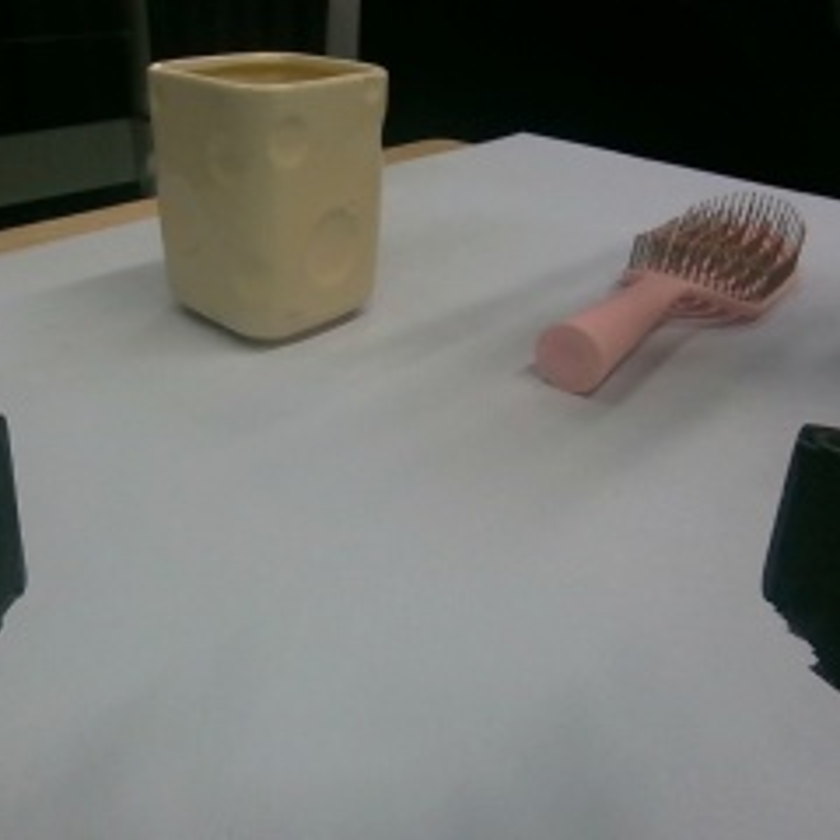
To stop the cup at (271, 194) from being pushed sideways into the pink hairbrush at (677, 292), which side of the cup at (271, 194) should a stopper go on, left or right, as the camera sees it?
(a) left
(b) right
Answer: b
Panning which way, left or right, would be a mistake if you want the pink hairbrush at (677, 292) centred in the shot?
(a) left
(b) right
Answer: a
